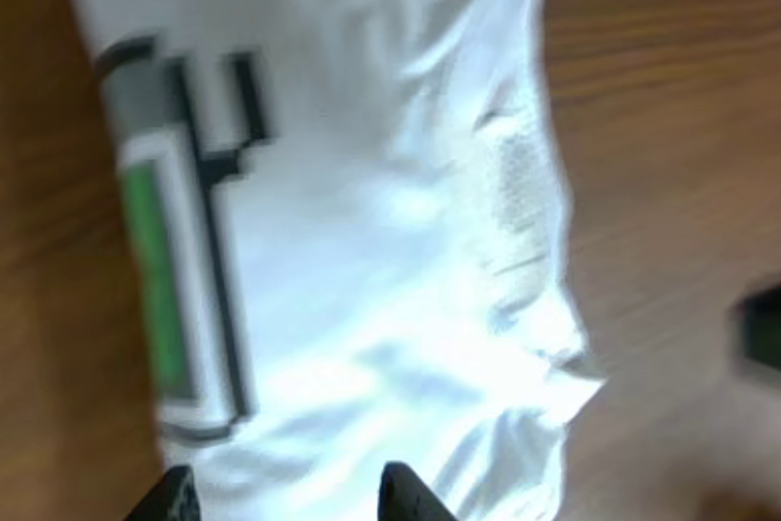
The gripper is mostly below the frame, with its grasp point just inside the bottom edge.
(1) How far ahead of your fingertips is the cloth at <317, 49>, counting only the way the gripper faces?
[A] 15.1cm
[B] 8.7cm
Solution: A
(2) Estimate the sideways and vertical offset of the cloth at <317, 49> from the gripper's line of sight.
[A] right 0.8cm, down 4.2cm
[B] right 0.8cm, up 4.2cm
Solution: B
